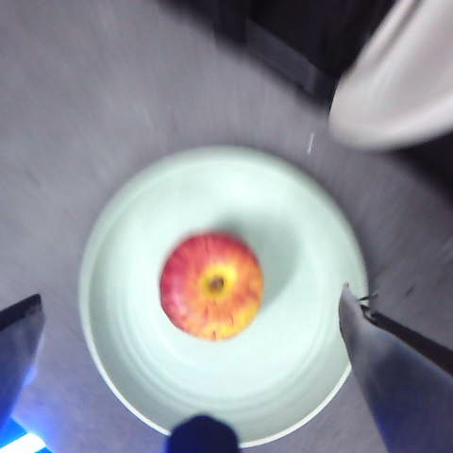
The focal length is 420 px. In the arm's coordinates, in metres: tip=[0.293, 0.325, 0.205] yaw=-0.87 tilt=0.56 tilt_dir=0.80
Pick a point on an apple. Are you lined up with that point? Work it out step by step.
Apple: pixel (210, 282)
Spot straight below the gripper: (207, 305)
Error right in the image ≈ 0.002 m
Error up in the image ≈ 0.015 m
Image right, in the arm's axes = (cos(yaw), sin(yaw)) = (cos(-0.87), sin(-0.87)) = (0.645, -0.764)
Image up, in the arm's axes = (-sin(yaw), cos(yaw)) = (0.764, 0.645)
Move = error right × image right + error up × image up = 0.002 × (0.645, -0.764) + 0.015 × (0.764, 0.645) = (0.013, 0.008) m
New position = tip + move = (0.293, 0.325) + (0.013, 0.008) = (0.306, 0.333) m
Distance to move = √(0.013² + 0.008²) = 0.015 m
Lined up (within 0.02 m)? 0.015 < 0.02, so yes
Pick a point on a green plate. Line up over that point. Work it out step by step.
Green plate: pixel (265, 379)
Spot straight below the gripper: (207, 305)
Error right in the image ≈ 0.041 m
Error up in the image ≈ -0.051 m
Image right, in the arm's axes = (cos(yaw), sin(yaw)) = (cos(-0.87), sin(-0.87)) = (0.645, -0.764)
Image up, in the arm's axes = (-sin(yaw), cos(yaw)) = (0.764, 0.645)
Move = error right × image right + error up × image up = 0.041 × (0.645, -0.764) + (-0.051) × (0.764, 0.645) = (-0.013, -0.064) m
New position = tip + move = (0.293, 0.325) + (-0.013, -0.064) = (0.280, 0.261) m
Distance to move = √((-0.013)² + (-0.064)²) = 0.065 m
Lined up already (within 0.02 m)? 0.065 ≥ 0.02, so no
